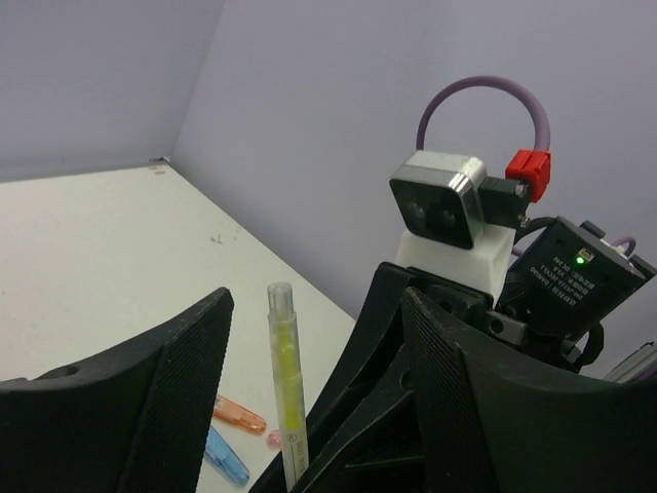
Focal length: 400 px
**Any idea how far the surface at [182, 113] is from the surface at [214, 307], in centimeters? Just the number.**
93.3

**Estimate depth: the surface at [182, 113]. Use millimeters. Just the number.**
935

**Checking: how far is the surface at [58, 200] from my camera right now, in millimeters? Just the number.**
677

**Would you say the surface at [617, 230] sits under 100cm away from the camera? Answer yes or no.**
yes

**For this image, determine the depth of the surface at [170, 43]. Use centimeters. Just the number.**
78.8

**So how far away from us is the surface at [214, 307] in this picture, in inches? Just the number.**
5.0

